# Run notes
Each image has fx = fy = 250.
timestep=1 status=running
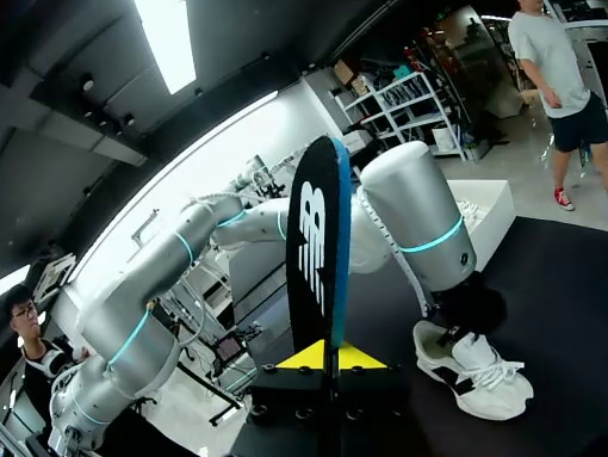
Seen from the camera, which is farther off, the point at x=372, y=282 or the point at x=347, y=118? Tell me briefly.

Farther: the point at x=347, y=118

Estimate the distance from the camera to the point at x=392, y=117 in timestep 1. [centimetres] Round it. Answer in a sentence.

It's about 383 cm away.

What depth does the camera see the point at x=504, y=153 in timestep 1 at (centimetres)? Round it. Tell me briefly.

About 239 cm from the camera.

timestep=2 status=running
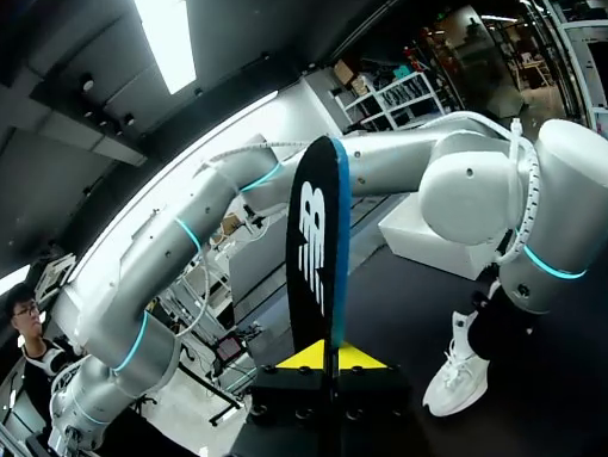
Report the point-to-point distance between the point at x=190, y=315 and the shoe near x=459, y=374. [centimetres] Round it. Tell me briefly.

About 207 cm.

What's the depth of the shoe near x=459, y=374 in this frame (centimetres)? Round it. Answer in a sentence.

The depth is 31 cm.

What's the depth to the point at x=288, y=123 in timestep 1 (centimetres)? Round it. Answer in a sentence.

It's about 477 cm away.

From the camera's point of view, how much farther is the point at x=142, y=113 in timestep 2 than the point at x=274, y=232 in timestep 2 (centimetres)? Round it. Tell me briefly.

Estimated 83 cm.

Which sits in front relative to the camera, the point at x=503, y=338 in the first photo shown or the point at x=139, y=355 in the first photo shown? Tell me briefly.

Closer: the point at x=139, y=355 in the first photo shown

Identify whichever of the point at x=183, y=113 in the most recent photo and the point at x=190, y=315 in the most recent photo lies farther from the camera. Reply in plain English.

Looks like the point at x=183, y=113 in the most recent photo.

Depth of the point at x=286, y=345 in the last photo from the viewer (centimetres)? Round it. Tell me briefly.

Close to 84 cm.

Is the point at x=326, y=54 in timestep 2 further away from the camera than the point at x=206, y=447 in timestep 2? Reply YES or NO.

YES.

